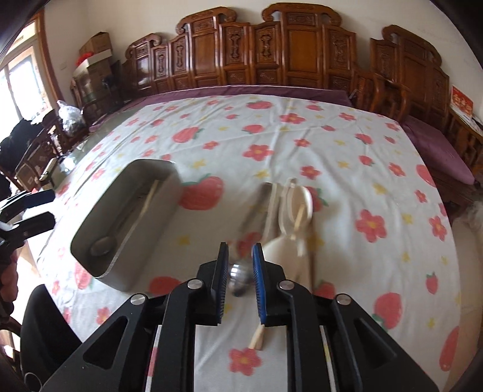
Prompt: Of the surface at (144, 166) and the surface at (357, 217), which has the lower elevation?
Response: The surface at (357, 217)

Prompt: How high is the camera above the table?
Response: 21.0 cm

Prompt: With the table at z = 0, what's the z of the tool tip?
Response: 8.8 cm

